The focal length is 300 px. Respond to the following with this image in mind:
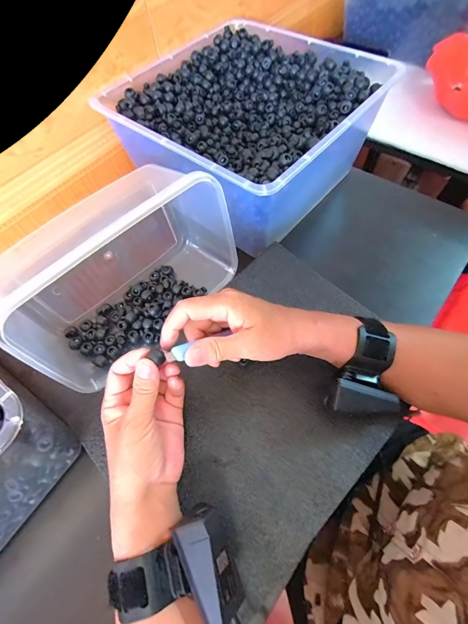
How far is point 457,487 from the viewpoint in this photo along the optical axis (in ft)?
0.967

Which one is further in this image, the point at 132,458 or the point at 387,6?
the point at 387,6

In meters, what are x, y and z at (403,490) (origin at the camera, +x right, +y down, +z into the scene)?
(0.213, 0.224, 0.376)

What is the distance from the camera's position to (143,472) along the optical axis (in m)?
0.236

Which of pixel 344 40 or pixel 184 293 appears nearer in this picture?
pixel 184 293

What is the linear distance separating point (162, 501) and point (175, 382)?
0.094m

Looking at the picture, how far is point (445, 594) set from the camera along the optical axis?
0.721 ft

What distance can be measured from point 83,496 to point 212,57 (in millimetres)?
616

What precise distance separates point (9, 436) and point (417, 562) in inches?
13.20

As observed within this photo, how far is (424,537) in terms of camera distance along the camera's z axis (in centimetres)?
26.4

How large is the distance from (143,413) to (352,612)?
26.5cm

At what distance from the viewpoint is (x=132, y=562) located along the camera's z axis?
0.218m

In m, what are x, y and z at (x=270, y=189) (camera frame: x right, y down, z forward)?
(0.035, -0.119, 0.291)

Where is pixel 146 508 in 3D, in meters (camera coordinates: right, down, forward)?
(-0.068, 0.152, 0.232)

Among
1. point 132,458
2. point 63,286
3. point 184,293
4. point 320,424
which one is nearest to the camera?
point 132,458

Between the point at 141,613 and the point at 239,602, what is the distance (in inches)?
2.67

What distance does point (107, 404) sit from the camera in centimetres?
26.9

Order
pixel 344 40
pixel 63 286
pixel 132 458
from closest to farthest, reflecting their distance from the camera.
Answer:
pixel 132 458 < pixel 63 286 < pixel 344 40

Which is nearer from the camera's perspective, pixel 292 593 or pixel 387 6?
pixel 292 593

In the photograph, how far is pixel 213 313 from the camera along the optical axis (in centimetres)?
26.3

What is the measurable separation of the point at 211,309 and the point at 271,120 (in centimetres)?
35.0

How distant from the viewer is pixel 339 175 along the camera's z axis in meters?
0.494

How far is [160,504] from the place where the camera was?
0.790 ft
